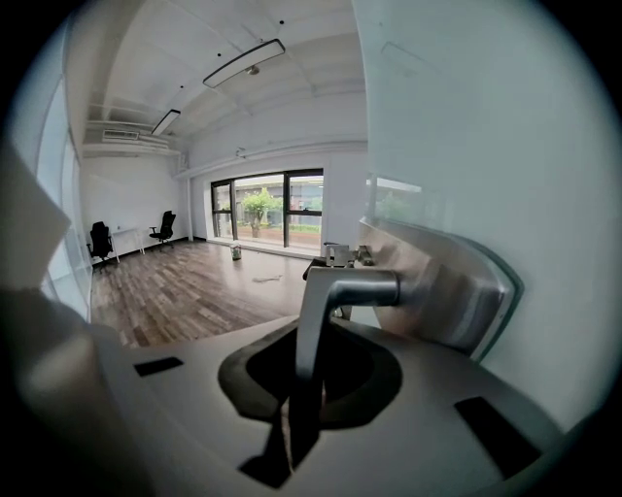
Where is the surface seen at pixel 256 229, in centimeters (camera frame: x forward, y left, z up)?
(387.7, 147.7, 38.6)

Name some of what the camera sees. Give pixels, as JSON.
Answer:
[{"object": "handle", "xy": [335, 290]}]

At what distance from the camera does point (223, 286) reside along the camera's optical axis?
1.90 m

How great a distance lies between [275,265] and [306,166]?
6.782 ft

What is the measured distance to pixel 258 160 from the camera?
312.4cm

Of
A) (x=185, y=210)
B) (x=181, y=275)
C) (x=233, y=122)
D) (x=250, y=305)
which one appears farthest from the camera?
(x=185, y=210)

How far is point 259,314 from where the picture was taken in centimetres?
145.1

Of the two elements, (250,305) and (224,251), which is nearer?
(250,305)

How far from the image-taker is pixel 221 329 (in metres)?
1.17

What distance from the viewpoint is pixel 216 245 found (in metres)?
3.90

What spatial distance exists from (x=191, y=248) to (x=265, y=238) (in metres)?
2.14

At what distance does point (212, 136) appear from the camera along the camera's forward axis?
311.4 cm

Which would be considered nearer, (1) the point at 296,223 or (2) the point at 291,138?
(2) the point at 291,138

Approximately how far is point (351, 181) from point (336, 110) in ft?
4.44

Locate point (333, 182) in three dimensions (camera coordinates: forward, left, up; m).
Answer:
(2.560, -0.439, 1.116)

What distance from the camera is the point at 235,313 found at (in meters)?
1.42

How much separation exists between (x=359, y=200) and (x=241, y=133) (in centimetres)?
312.6

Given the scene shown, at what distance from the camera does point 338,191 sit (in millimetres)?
2564
